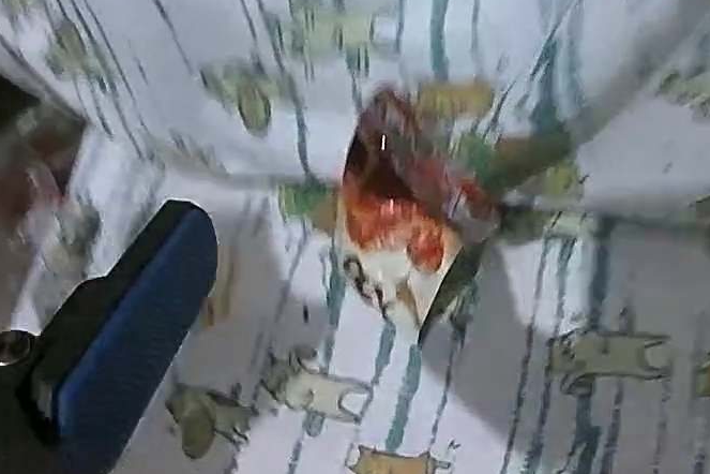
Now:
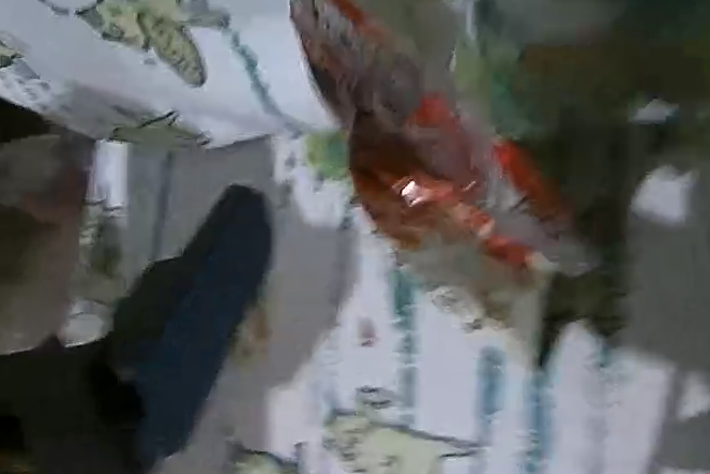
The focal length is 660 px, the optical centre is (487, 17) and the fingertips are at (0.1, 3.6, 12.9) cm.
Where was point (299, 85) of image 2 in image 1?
[336, 149]
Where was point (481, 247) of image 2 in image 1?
[411, 251]
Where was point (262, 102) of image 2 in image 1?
[300, 155]
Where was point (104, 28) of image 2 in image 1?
[211, 85]
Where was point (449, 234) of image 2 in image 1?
[395, 240]
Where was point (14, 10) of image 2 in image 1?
[155, 54]
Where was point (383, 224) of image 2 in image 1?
[357, 231]
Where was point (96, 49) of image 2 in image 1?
[195, 95]
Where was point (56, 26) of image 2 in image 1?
[178, 75]
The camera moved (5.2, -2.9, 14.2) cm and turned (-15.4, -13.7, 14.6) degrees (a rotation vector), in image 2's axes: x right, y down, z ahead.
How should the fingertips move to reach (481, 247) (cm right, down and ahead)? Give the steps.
Match in image 1: (411, 251)
Lens distortion: small
Corrected for the turn = (411, 251) rotated by (15.4, 13.7, -14.6) degrees = (605, 58)
Disparity in y = 58 - 247 = -189 px
Pixels from centre = 58 - 17 = 41 px
Depth = (focal length * move down - pixels from centre * move ahead) / disparity = (660 * (-2.9) - 41 * 14.2) / (-189) = (-1914 - 582.2) / (-189) = -2496.2 / (-189) = 13.2 cm
Right of the camera ~ -0.1 cm
Down from the camera ~ 4.8 cm
Offset = (right, down, depth) - fingertips = (-0.1, 4.8, 13.2) - (0.1, 3.6, 12.9) = (-0.2, 1.2, 0.3) cm
Would the fingertips close on that exact spot? maybe
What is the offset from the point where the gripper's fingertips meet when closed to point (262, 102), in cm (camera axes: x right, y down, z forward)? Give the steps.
Match in image 1: (300, 155)
Lens distortion: small
Corrected for the turn = (300, 155) rotated by (15.4, 13.7, -14.6) degrees = (481, -4)
Disparity in x = 481 - 262 = 219 px
Pixels from centre = 481 - 487 = -6 px
Depth = (focal length * move right - pixels from centre * move ahead) / disparity = (660 * 5.2 - (-6) * 14.2) / 219 = (3432 - (-85.2)) / 219 = 3517.2 / 219 = 16.1 cm
Right of the camera ~ -5.8 cm
Down from the camera ~ 2.2 cm
Offset = (right, down, depth) - fingertips = (-5.8, 2.2, 16.1) - (0.1, 3.6, 12.9) = (-5.9, -1.4, 3.2) cm
Would the fingertips close on that exact spot? no
